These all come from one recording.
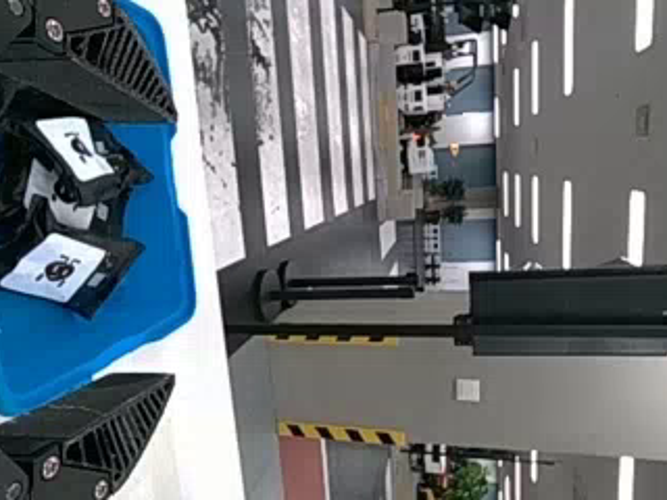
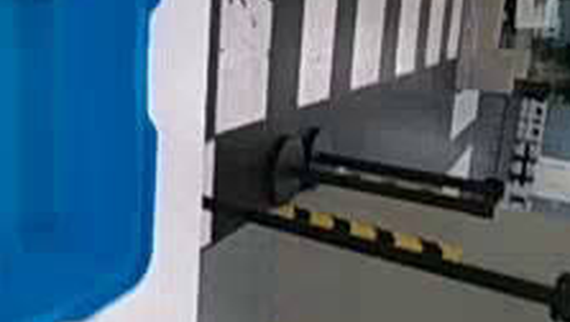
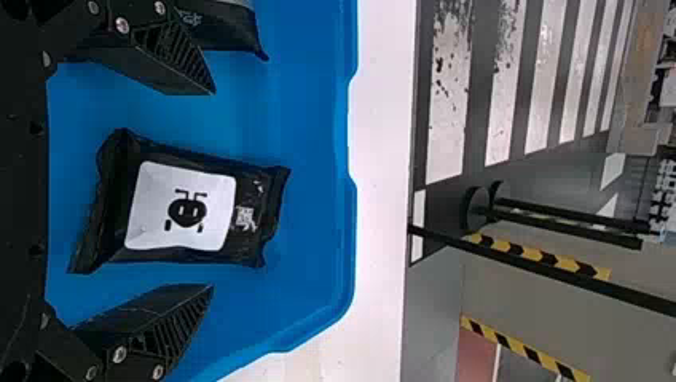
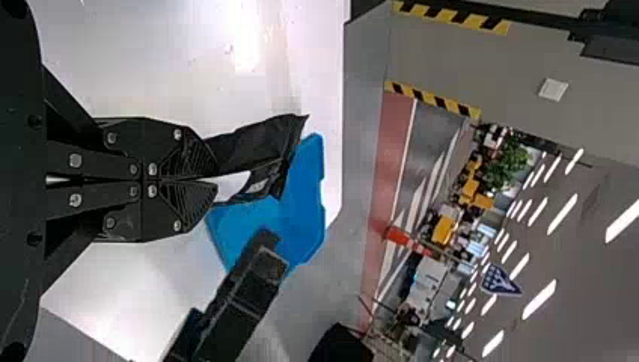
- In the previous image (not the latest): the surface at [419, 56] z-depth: 1.7 m
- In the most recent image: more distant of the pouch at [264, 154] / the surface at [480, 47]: the surface at [480, 47]
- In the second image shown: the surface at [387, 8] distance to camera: 3.7 m
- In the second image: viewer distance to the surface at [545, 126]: 11.9 m
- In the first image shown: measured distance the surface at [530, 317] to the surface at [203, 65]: 1.8 m
